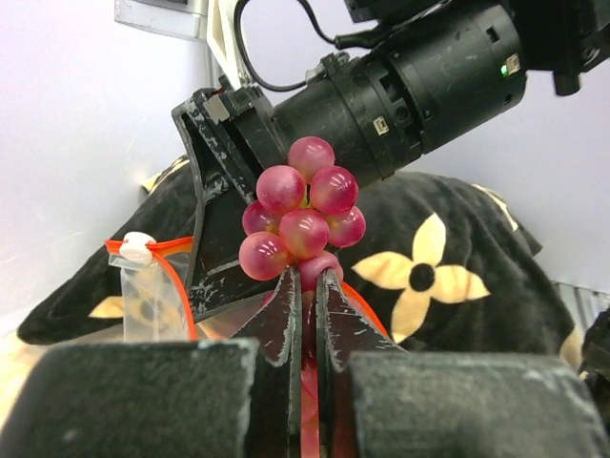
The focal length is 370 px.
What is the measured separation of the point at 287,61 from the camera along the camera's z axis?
0.753 m

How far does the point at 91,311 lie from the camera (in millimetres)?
483

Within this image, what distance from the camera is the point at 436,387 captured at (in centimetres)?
3.2

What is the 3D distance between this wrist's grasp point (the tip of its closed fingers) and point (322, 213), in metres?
0.027

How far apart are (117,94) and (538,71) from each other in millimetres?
673

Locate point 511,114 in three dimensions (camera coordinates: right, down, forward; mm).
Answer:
(328, -187, 602)

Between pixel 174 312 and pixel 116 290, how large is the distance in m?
0.342

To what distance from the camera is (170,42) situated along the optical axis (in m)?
0.720

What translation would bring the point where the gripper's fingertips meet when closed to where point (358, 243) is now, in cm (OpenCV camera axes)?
(5.9, -0.2, 30.9)

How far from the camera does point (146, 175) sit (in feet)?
2.438

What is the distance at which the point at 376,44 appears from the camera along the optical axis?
16.2 centimetres

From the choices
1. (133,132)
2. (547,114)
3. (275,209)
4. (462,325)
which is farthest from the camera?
(133,132)

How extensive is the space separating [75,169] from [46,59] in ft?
0.542

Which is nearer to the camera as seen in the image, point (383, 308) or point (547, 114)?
point (383, 308)

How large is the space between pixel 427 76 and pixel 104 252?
1.529 feet

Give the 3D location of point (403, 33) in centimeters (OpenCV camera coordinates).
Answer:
(3.9, -8.2, 15.5)

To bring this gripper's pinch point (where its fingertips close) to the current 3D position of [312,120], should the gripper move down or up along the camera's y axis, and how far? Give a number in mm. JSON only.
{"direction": "up", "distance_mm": 65}

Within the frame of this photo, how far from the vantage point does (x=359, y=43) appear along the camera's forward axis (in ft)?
0.535

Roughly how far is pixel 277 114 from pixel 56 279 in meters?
0.632

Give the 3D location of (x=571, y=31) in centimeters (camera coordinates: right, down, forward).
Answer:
(10.4, -7.8, 14.6)

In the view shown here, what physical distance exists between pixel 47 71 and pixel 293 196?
0.597 metres

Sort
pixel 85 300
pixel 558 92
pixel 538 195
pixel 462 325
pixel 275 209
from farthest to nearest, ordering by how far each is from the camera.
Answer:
pixel 538 195 > pixel 85 300 > pixel 462 325 > pixel 558 92 > pixel 275 209

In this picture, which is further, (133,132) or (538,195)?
(133,132)

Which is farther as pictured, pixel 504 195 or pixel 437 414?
pixel 504 195

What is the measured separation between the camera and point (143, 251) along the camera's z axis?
7.25 inches

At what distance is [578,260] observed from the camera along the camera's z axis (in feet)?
2.120

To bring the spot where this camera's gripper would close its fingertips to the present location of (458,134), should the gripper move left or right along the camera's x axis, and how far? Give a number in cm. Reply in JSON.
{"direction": "right", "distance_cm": 6.7}
